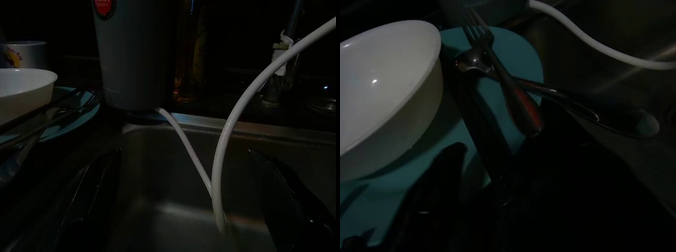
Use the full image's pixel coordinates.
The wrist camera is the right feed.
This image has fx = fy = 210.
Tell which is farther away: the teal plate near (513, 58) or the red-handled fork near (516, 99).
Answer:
The teal plate.
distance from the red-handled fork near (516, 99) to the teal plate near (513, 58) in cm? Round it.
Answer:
Approximately 7 centimetres.
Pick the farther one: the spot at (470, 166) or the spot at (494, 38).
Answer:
The spot at (494, 38).
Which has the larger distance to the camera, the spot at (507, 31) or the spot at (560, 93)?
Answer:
The spot at (507, 31).
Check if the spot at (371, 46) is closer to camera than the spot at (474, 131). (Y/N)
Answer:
N.
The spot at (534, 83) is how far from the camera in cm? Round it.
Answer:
Approximately 14 centimetres.
